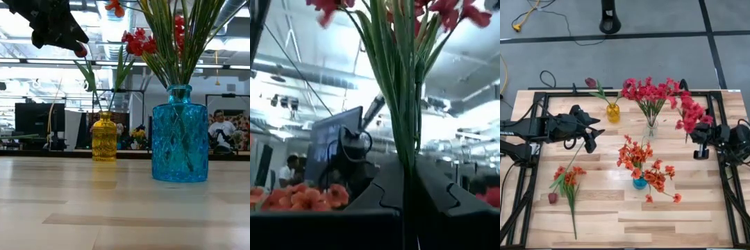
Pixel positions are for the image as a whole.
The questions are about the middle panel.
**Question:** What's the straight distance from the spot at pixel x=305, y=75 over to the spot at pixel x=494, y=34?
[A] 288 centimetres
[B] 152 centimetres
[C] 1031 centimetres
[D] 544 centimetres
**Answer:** [A]

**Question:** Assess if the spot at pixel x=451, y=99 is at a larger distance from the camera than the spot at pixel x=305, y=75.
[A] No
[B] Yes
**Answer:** [B]

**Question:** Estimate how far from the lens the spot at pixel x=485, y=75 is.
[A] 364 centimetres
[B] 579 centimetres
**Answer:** [A]

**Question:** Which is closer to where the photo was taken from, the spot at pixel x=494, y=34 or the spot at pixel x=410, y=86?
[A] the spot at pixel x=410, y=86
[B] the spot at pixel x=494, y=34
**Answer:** [A]

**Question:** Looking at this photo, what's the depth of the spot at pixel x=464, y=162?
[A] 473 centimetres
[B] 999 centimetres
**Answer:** [A]

